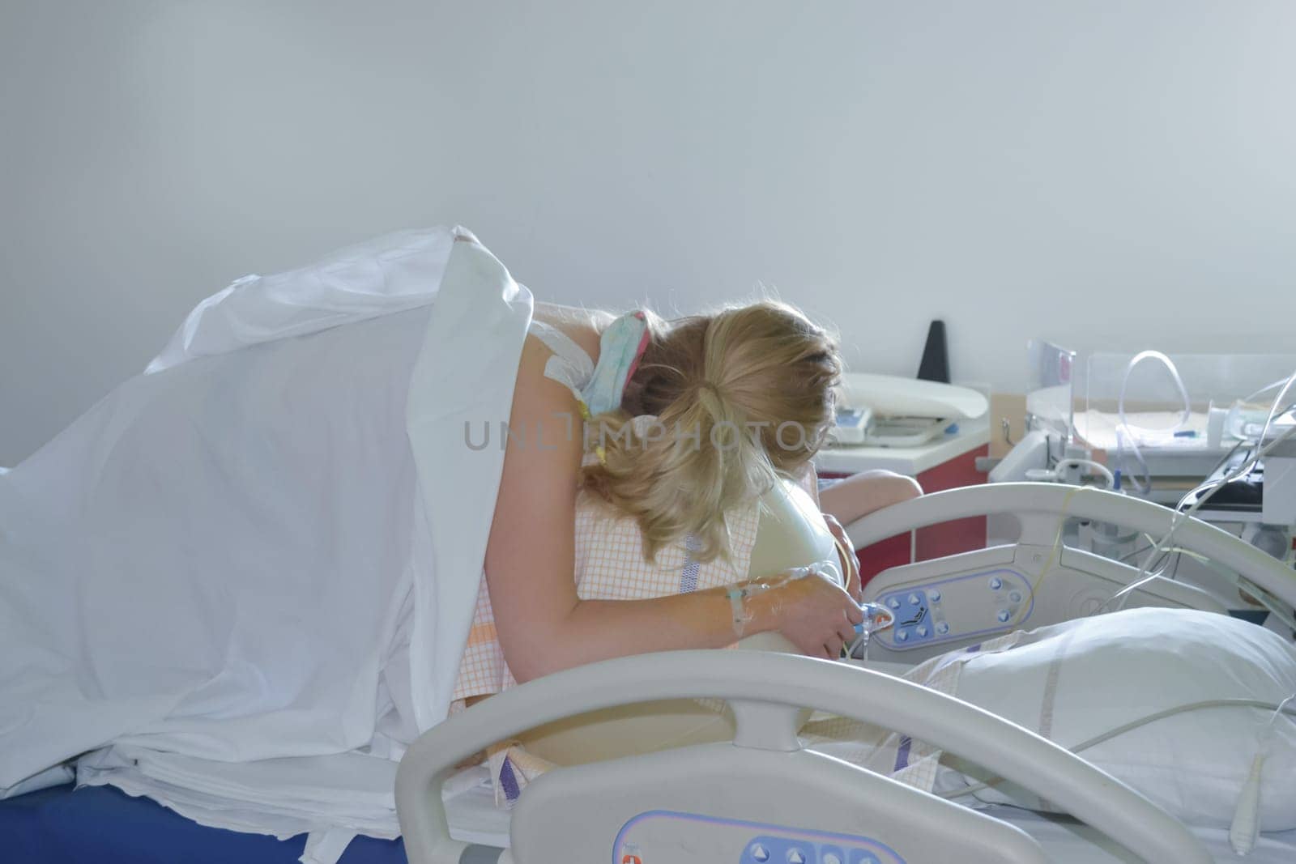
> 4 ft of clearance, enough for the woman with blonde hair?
Yes
